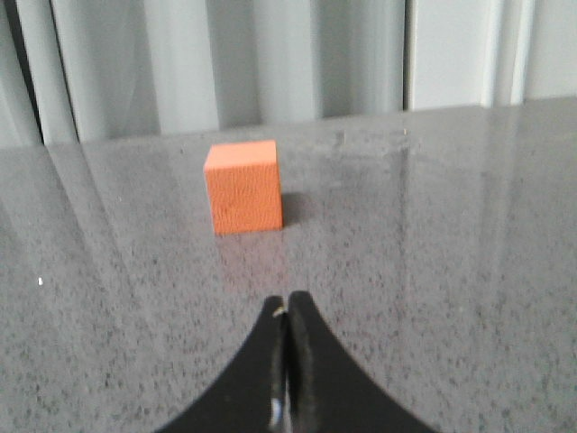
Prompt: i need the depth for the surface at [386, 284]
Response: Somewhere near 28.9 centimeters.

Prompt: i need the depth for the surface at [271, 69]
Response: Somewhere near 69.1 centimeters.

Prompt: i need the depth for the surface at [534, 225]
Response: Somewhere near 34.6 centimeters.

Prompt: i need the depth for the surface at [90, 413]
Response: Somewhere near 21.3 centimeters.

